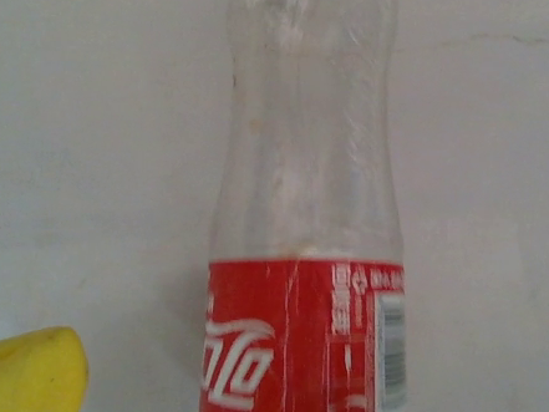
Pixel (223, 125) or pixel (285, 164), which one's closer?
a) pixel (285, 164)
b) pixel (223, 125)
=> a) pixel (285, 164)
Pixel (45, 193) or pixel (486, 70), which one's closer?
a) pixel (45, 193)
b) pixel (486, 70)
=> a) pixel (45, 193)
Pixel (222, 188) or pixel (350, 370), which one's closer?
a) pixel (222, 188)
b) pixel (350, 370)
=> b) pixel (350, 370)
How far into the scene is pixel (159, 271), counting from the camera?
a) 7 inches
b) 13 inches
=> a) 7 inches
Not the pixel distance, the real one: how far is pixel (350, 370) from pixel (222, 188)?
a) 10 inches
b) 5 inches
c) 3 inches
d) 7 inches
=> c) 3 inches
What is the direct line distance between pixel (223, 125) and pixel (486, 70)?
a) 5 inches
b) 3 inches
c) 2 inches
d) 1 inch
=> a) 5 inches
